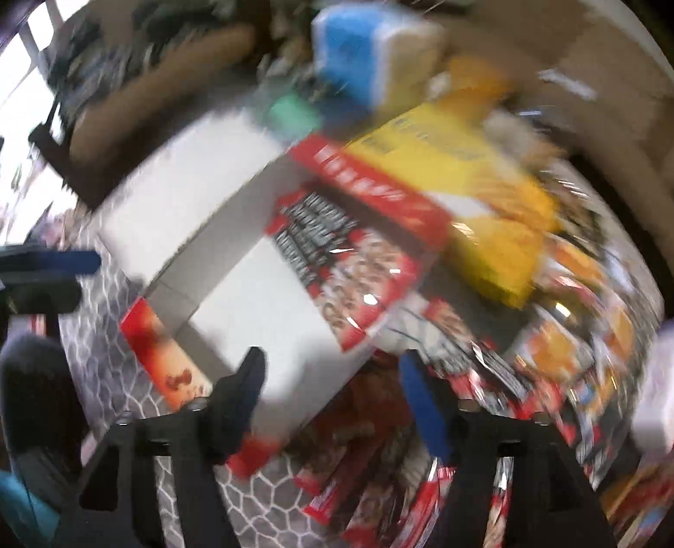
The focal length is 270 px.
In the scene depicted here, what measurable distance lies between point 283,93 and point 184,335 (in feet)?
1.082

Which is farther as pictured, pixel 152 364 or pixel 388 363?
pixel 388 363

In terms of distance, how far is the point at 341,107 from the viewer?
266mm

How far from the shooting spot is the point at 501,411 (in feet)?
0.573

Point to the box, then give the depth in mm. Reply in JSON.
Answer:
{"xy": [270, 324], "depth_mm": 247}

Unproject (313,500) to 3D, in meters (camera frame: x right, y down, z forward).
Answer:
(-0.020, 0.202, 0.175)

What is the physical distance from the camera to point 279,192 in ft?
0.873

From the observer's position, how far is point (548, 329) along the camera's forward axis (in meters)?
0.174

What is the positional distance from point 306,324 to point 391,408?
10.8 cm

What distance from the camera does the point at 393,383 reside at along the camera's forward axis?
0.211 meters

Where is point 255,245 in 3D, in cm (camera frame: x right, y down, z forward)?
(-8.9, -3.1, 28.4)

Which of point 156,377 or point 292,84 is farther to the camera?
point 292,84

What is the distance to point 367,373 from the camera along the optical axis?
0.219 m

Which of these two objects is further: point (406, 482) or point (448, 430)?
point (406, 482)

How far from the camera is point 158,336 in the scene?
0.173 metres

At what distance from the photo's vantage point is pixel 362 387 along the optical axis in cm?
21.4

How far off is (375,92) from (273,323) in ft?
0.892

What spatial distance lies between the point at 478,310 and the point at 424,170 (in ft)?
0.472
